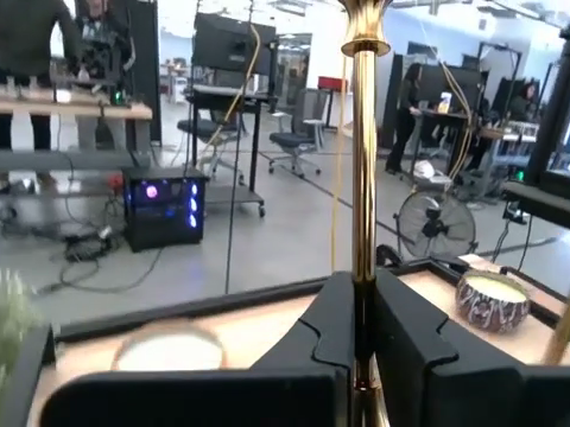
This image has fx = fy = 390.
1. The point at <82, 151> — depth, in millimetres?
The depth is 2605 millimetres.
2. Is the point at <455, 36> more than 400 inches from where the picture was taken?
no
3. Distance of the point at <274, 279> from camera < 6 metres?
yes
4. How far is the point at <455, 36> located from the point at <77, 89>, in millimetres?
They're about 4693 millimetres apart.
